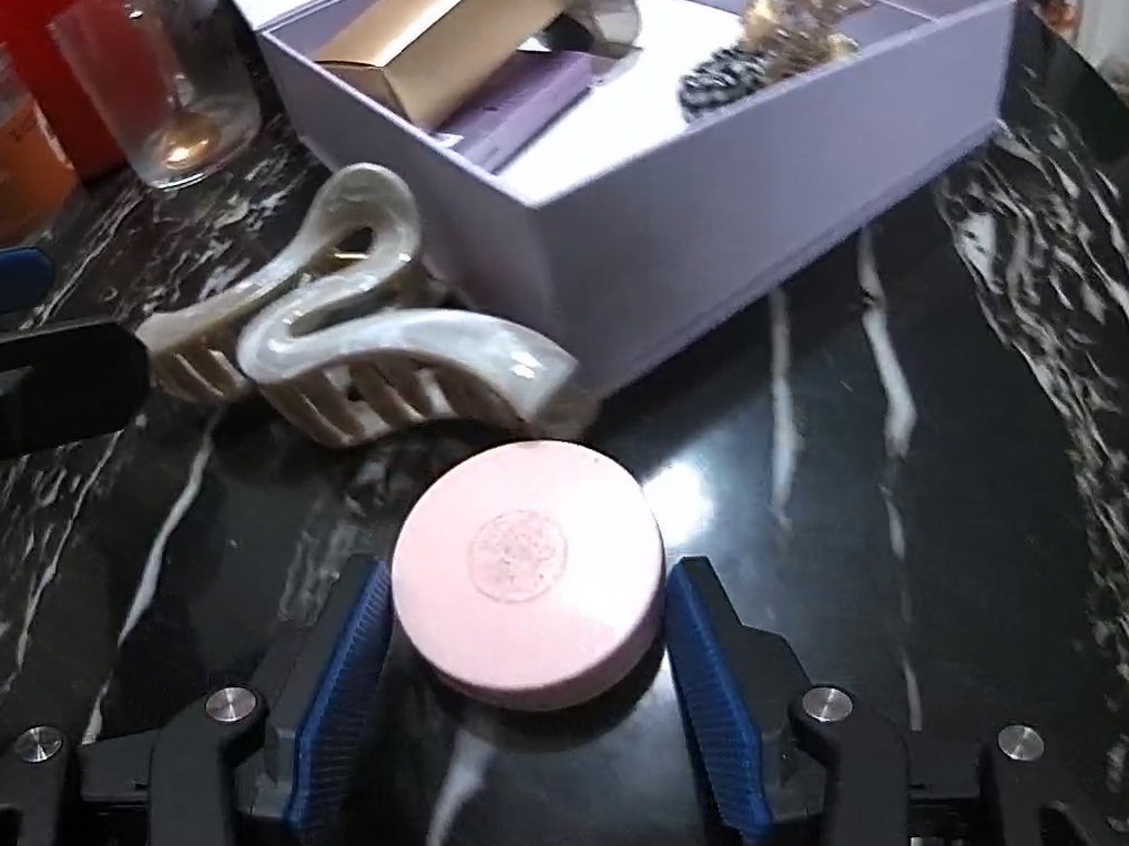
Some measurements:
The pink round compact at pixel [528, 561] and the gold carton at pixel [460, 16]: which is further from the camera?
the gold carton
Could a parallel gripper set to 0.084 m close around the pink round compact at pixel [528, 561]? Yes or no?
yes
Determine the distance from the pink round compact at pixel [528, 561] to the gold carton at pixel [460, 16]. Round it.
0.19 m
